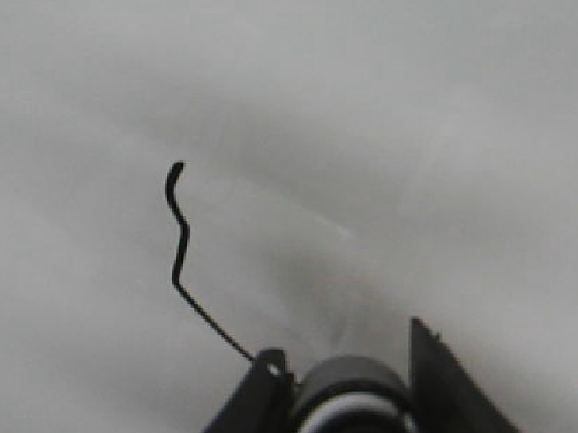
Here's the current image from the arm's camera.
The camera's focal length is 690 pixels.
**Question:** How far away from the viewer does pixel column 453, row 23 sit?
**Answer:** ~6.4 inches

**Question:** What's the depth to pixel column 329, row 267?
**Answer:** ~7.8 inches

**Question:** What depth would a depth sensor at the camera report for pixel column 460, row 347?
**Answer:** ~7.8 inches

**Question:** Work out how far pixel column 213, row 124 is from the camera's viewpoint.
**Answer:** ~7.4 inches

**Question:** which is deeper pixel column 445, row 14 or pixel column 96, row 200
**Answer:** pixel column 96, row 200

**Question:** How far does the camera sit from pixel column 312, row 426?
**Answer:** ~3.5 inches

